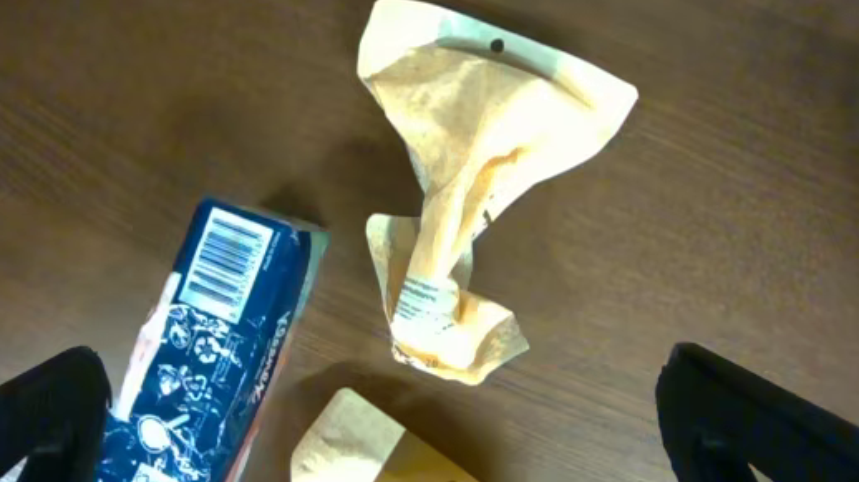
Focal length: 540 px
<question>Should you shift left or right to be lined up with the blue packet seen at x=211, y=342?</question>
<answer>left</answer>
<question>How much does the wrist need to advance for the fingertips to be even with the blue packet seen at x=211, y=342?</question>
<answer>approx. 116 millimetres</answer>
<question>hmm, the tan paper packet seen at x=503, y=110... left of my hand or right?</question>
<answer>right</answer>
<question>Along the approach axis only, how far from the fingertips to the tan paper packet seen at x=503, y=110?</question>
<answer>approx. 188 millimetres</answer>
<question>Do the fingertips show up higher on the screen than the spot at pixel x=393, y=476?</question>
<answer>yes</answer>
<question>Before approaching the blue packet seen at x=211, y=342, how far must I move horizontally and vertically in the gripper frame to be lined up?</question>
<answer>left 84 millimetres; down 98 millimetres</answer>
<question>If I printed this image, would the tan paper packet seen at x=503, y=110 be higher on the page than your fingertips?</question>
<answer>yes</answer>
